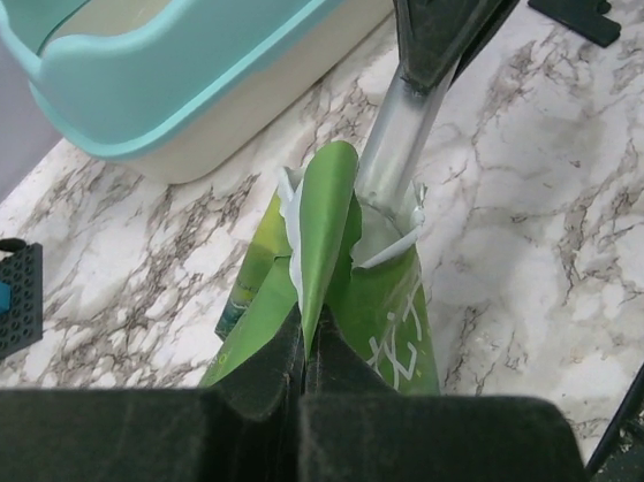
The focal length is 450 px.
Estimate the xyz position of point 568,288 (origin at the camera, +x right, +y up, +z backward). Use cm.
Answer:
(18.6, -3.5, -33.2)

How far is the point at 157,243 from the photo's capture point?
1.603ft

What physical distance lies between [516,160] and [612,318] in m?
0.155

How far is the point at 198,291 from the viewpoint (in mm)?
442

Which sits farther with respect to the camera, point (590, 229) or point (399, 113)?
point (590, 229)

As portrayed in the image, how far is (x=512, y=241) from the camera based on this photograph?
0.363 meters

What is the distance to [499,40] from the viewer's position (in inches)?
18.27

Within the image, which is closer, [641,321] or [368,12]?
[641,321]

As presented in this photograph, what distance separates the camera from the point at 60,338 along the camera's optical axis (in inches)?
18.57

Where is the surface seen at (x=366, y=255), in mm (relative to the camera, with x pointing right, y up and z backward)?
(17, -6, -172)

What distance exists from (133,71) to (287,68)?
151 millimetres

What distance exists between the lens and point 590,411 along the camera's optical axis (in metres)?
0.291

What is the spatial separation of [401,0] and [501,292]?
23.5 cm

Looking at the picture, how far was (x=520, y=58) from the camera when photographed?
17.53 inches

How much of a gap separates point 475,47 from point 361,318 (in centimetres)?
14.6

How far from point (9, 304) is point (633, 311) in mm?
601

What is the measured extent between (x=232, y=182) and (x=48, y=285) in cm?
24.2

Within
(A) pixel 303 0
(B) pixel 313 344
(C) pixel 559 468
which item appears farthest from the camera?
(A) pixel 303 0

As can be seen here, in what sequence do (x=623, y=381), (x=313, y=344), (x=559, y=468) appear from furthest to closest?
(x=623, y=381) > (x=313, y=344) > (x=559, y=468)

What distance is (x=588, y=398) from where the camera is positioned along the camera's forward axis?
0.295m

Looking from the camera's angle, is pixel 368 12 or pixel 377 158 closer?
pixel 377 158

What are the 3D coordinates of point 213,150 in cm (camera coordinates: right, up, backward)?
(-11.3, 9.4, -47.6)

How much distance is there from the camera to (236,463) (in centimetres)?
4.7
